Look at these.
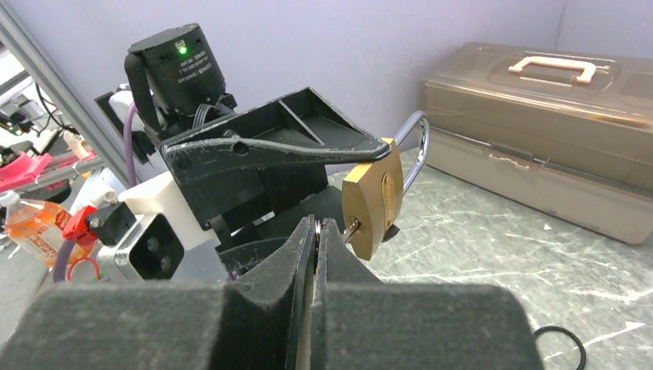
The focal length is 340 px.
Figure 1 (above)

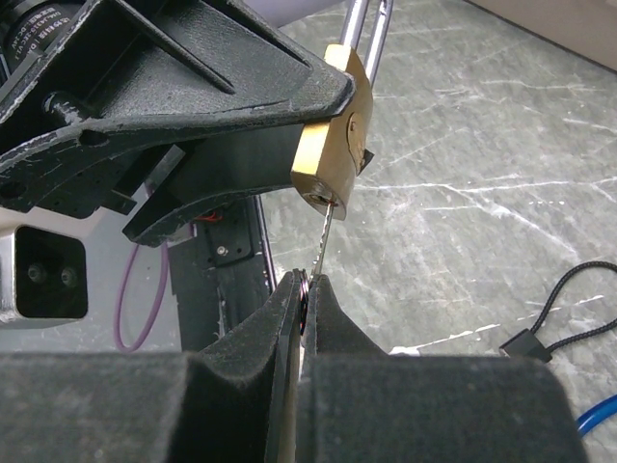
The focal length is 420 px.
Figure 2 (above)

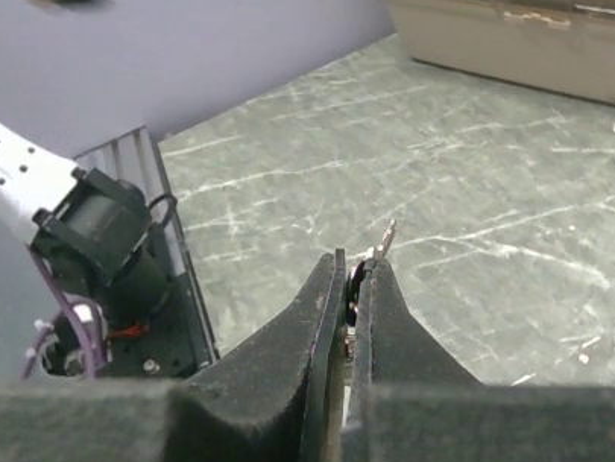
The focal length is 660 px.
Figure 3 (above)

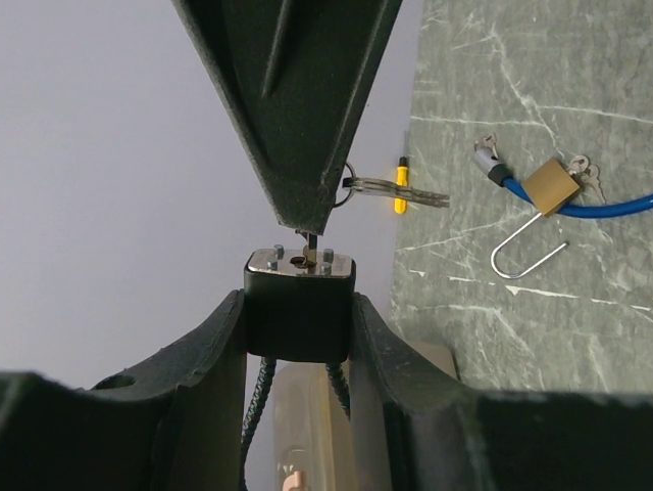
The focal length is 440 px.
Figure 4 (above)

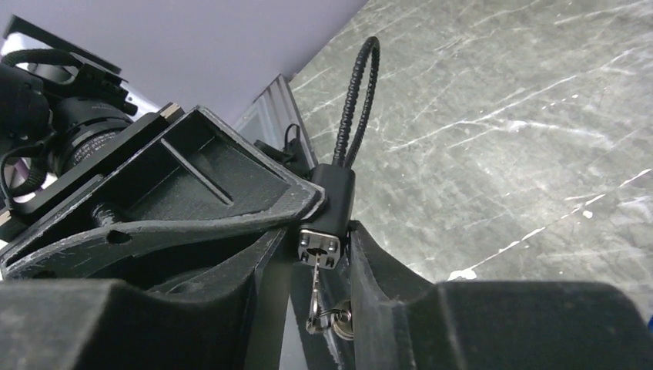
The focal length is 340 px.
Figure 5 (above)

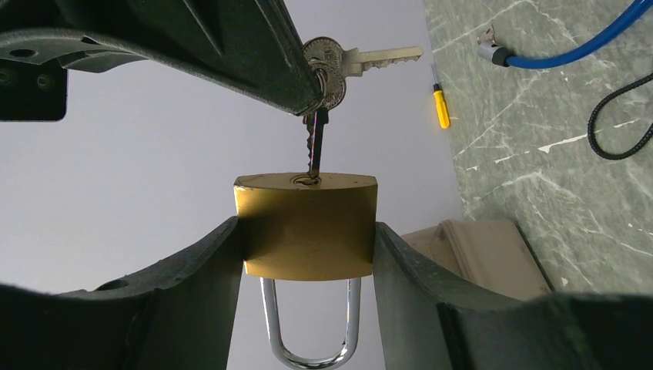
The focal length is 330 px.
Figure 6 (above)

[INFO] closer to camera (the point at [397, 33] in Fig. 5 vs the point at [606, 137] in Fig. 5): point at [606, 137] in Fig. 5
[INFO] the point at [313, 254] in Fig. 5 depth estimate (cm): 12.7
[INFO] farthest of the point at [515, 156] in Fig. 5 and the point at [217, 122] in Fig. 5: point at [515, 156] in Fig. 5
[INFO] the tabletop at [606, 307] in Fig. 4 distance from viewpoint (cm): 42.3
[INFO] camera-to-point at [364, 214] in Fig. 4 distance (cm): 77.9
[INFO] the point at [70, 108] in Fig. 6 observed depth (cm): 67.2
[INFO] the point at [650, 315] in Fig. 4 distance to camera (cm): 38.5
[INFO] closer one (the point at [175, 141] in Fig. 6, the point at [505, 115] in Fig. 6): point at [505, 115] in Fig. 6
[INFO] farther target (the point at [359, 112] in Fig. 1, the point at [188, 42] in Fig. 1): point at [359, 112] in Fig. 1
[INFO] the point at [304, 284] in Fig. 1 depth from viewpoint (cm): 7.7
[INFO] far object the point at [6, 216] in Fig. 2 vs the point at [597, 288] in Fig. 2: point at [597, 288] in Fig. 2
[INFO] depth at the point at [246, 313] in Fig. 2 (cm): 48.8
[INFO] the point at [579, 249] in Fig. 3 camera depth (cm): 54.1
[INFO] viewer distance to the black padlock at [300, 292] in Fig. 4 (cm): 12.9
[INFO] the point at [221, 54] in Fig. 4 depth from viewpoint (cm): 10.5
